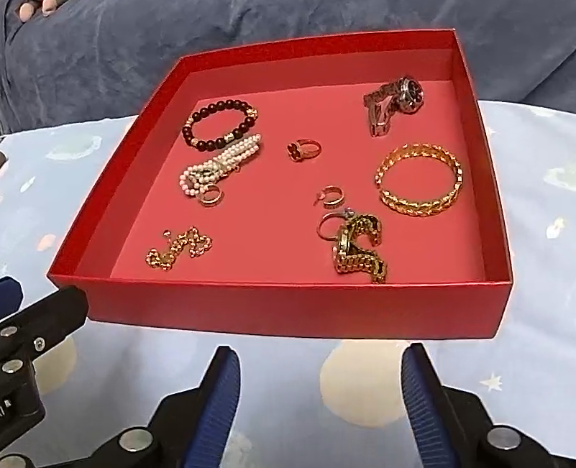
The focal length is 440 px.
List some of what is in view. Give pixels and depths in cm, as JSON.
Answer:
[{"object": "red tray", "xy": [290, 308], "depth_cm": 20.1}]

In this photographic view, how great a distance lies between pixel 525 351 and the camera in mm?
188

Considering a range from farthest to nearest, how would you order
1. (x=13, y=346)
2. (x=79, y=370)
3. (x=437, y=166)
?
(x=437, y=166) → (x=79, y=370) → (x=13, y=346)

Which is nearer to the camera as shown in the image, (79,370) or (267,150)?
(79,370)

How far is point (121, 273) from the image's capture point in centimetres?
28.3

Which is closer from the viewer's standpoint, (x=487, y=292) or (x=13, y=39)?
(x=487, y=292)

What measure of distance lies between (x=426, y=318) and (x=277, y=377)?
0.260ft

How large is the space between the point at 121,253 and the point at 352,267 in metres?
0.16

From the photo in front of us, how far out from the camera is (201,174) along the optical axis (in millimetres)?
313

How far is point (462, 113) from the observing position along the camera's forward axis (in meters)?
0.30

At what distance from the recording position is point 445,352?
20.0 cm

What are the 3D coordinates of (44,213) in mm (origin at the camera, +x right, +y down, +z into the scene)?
(-216, -19, 351)

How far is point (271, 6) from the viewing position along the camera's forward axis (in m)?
0.71

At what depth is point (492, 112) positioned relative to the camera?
0.994 feet

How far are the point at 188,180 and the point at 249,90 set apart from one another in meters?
0.12

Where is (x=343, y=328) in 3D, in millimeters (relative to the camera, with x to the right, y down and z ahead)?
(26, 46, 209)

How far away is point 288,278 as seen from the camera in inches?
9.94

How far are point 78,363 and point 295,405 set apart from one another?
13.9 cm
